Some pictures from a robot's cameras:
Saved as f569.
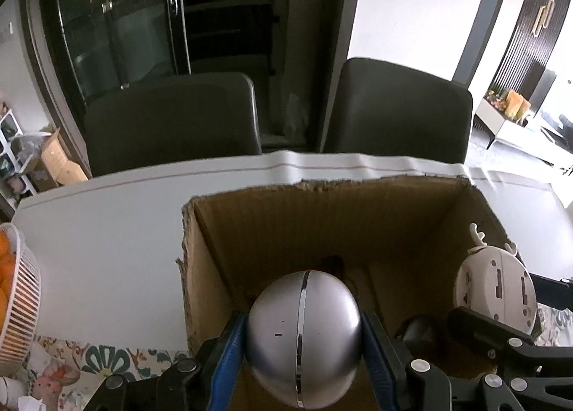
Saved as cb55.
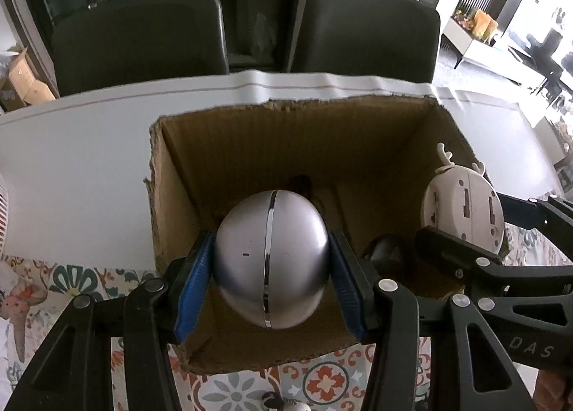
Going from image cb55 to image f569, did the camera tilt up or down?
Up
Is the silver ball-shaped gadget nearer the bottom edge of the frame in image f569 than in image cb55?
Yes
